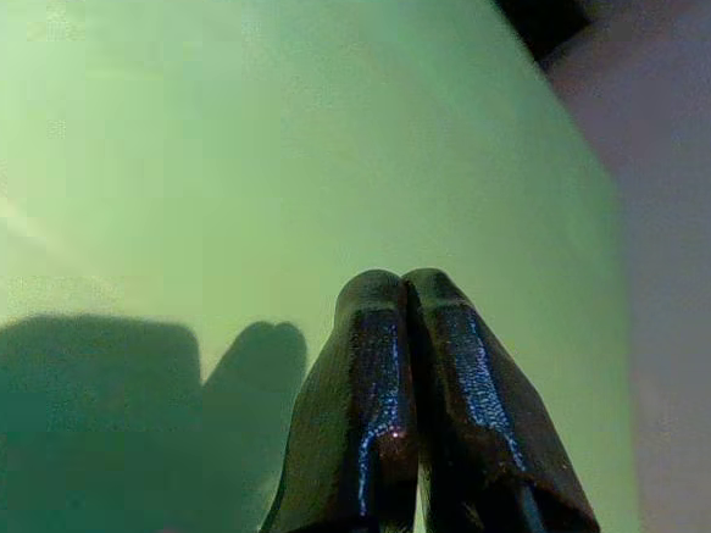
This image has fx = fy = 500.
From where this photo was taken, how far away is point column 266, row 126?
A: 7.2 inches
B: 2.5 inches
C: 4.2 inches
D: 12.3 inches
A

Can you tell how far point column 234, row 71 is from the camera?
A: 1.7 inches
B: 0.9 inches
C: 7.1 inches
D: 3.5 inches
C

Is point column 626, row 370 nearer than 7 inches to the camera or not?
A: No
B: Yes
A

Which would the camera see as farther away: point column 514, row 393 or point column 3, row 51?
A: point column 514, row 393
B: point column 3, row 51
B

Is point column 64, row 18 further back in the scene than point column 638, row 399?
A: Yes
B: No
B

